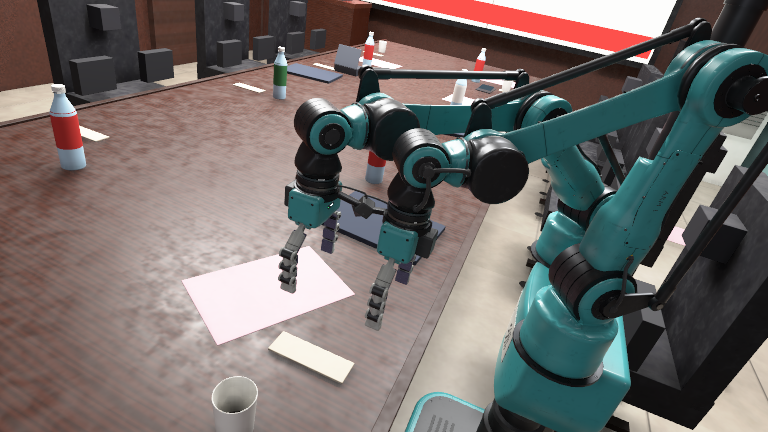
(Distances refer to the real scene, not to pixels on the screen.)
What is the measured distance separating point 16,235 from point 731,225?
1977mm

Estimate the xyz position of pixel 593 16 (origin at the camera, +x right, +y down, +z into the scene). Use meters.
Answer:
(2.335, -2.224, 4.943)

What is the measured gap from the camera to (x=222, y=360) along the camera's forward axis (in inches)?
36.03

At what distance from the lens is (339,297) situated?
3.727 ft

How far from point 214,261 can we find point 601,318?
0.927 metres

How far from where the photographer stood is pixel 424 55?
14.502 ft

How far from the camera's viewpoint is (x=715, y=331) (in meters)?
1.278

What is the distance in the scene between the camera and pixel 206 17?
335.7cm

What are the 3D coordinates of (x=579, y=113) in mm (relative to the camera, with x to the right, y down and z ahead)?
(269, -141, 610)

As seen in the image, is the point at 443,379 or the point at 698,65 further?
the point at 443,379

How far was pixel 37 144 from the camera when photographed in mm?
1563

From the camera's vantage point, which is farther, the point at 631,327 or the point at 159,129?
the point at 159,129

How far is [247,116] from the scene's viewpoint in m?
2.144

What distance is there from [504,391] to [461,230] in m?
0.661

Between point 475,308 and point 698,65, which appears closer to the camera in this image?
point 698,65

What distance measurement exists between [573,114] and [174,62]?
5709mm

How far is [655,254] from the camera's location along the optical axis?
2.189 metres

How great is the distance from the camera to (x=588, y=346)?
2.461 ft

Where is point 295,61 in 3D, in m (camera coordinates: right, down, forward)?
(-0.655, -1.144, 3.284)

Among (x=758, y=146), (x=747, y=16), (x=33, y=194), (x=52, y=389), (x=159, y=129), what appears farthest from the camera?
(x=758, y=146)

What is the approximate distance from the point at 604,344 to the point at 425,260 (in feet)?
2.131

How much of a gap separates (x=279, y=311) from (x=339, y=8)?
16.646ft

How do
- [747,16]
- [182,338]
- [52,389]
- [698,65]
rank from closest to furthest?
[698,65]
[747,16]
[52,389]
[182,338]
